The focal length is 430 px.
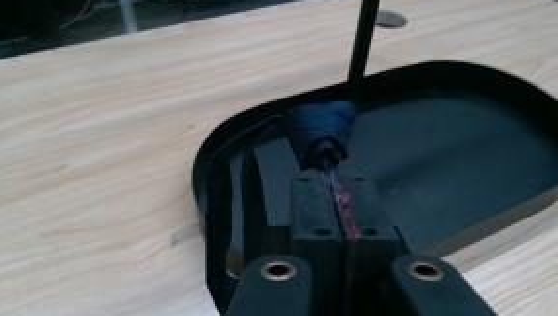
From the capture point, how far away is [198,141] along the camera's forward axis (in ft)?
1.09

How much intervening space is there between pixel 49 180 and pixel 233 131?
132 millimetres

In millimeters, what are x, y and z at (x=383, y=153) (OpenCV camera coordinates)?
(81, -3, 326)

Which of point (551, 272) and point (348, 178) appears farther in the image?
point (551, 272)

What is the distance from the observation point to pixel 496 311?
235 millimetres

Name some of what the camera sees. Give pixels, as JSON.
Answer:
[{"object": "dark blue cord", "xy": [322, 137]}]

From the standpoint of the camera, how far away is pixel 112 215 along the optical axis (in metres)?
0.28

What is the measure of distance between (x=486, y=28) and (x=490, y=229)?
324 mm

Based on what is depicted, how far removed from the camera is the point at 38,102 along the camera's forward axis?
1.183 feet

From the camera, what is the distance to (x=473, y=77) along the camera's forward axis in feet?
1.23

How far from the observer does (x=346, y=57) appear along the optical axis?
1.428 ft

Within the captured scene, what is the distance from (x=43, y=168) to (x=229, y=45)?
21.9 cm

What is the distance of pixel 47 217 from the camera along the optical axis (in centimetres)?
27.2

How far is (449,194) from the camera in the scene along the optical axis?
29.7 cm

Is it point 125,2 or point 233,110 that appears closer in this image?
point 233,110

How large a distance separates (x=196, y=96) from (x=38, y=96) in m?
0.13

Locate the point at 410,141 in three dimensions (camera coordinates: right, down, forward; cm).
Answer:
(10.5, -1.3, 33.7)

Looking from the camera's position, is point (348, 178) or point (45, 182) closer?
point (348, 178)
